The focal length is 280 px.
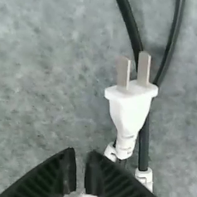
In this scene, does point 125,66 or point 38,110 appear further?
point 38,110

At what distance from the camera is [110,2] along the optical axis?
0.434 feet

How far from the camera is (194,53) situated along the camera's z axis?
14.1 centimetres

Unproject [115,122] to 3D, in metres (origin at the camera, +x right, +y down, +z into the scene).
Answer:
(0.008, 0.012, 0.140)

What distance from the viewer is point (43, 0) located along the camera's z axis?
133 mm

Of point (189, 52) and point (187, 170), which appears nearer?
point (189, 52)

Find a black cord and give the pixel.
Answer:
[126,18]

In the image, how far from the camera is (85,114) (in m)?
0.15

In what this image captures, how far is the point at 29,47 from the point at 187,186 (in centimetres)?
12.4

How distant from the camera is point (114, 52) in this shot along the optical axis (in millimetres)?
141

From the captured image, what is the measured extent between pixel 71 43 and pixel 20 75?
0.105ft

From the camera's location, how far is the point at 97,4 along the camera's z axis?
133 mm

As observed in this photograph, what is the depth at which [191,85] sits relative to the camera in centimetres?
14.7

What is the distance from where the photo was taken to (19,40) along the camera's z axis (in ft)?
0.46

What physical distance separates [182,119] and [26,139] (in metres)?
0.09

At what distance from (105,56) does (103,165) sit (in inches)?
2.14

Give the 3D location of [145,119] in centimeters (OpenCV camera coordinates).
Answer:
(2.5, 1.1, 15.0)
